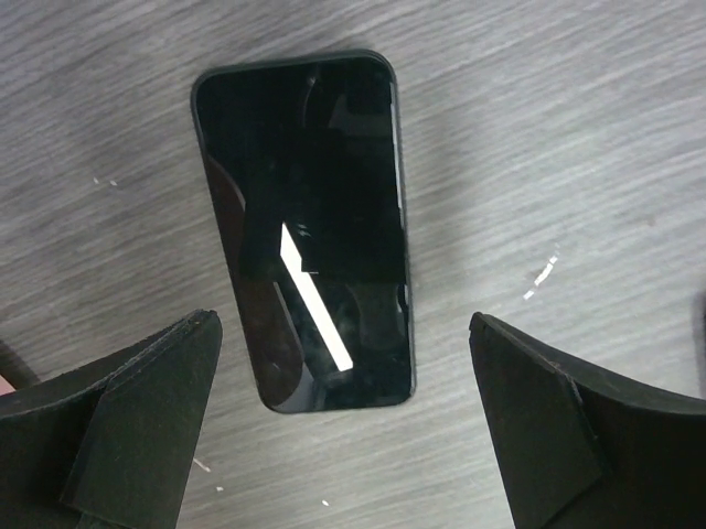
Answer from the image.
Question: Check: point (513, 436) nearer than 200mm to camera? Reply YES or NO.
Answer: YES

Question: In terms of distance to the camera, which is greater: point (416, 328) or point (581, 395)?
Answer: point (416, 328)

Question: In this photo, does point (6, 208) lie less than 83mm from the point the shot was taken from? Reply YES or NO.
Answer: NO

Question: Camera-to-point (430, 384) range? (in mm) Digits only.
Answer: 200

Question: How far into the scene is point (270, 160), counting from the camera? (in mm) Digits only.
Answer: 156

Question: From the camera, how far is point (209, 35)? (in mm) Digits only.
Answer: 147

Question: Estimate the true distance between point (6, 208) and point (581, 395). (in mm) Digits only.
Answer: 207

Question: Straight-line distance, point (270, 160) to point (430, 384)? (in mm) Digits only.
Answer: 121

